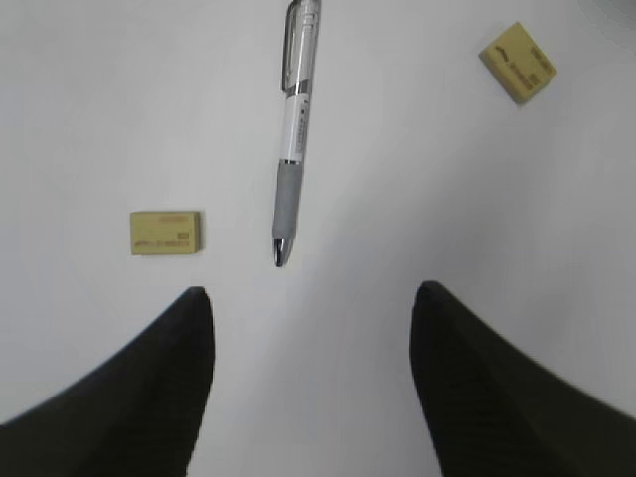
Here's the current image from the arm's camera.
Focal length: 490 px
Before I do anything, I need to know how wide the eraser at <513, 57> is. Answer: ~3.3 centimetres
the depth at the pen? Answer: ~24.4 centimetres
